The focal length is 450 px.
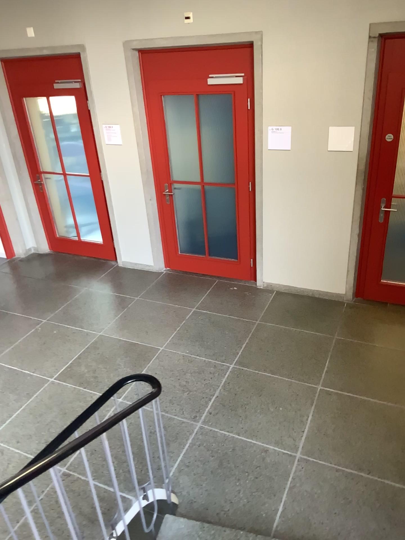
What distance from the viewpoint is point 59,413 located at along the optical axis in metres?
3.41

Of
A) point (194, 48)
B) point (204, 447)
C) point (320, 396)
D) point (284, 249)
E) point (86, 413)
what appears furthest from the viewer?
point (284, 249)

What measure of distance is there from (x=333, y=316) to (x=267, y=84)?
222 centimetres

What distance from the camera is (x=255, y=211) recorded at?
4520 mm

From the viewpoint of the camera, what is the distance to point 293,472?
2.85 m

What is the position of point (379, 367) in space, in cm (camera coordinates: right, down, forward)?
(143, 80, 364)

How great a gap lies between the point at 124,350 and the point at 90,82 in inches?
109

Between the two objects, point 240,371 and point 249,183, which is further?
point 249,183

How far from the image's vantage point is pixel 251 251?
480cm

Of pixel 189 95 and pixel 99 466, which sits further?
pixel 189 95

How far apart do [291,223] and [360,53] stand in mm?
1595

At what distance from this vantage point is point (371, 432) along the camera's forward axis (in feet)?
10.1

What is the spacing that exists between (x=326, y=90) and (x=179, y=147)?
1.63m

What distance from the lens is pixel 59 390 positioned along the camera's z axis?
3.66 meters

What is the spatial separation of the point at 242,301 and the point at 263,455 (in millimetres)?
1928

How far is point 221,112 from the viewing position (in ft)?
14.1

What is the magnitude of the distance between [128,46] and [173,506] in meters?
3.90

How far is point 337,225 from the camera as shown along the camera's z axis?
4250 millimetres

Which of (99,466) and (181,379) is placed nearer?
(99,466)

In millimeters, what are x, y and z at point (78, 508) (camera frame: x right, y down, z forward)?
(-685, 1312, 2449)

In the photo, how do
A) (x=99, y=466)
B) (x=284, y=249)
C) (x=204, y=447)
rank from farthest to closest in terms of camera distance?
(x=284, y=249)
(x=204, y=447)
(x=99, y=466)

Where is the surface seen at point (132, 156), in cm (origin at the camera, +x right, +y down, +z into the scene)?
(-76, -121, 483)

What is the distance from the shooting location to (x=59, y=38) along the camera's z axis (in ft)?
14.9
